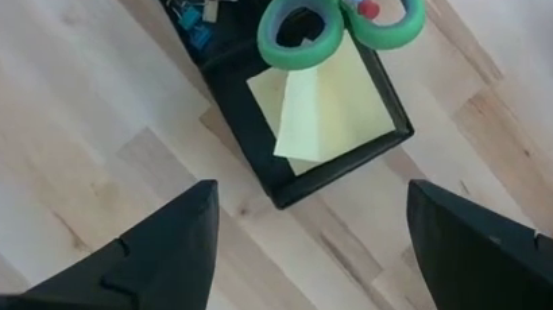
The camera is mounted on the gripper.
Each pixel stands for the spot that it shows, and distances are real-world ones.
Estimate the distance that separates point (x=549, y=131) and point (x=19, y=235).
Answer:
41 cm
Camera-to-point (x=549, y=131) range?
Answer:
35 cm
What's the depth of point (x=19, y=235) in this frame?
Answer:
31 cm
how far away is point (x=536, y=264) from the camera in this shot
Answer:
7 cm
Need the farther of point (x=286, y=6) and point (x=320, y=185) from the camera.
Answer:
point (x=320, y=185)
distance camera point (x=358, y=107)
Answer:
30 cm
What's the distance to point (x=208, y=10) from the camera position?
Answer:
30 cm
